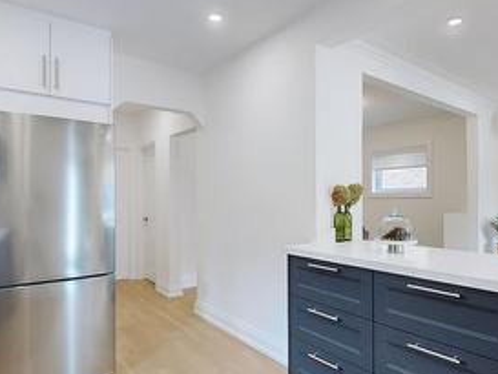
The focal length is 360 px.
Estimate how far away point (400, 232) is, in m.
2.264
